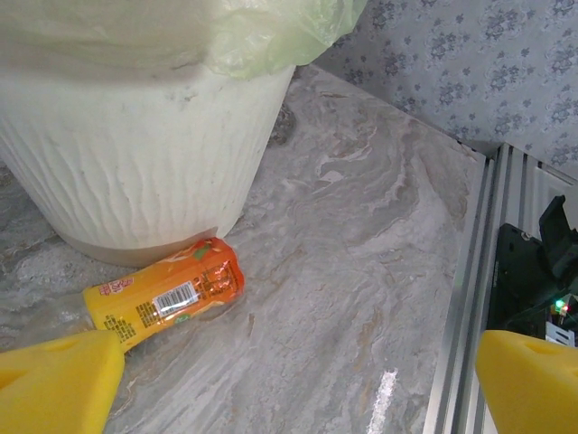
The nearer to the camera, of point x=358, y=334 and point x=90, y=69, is point x=90, y=69.
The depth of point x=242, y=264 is 39 cm.
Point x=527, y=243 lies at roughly 50 cm from the camera.
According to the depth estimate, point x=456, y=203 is 53 cm from the camera.
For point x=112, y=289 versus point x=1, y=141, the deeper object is point x=112, y=289.
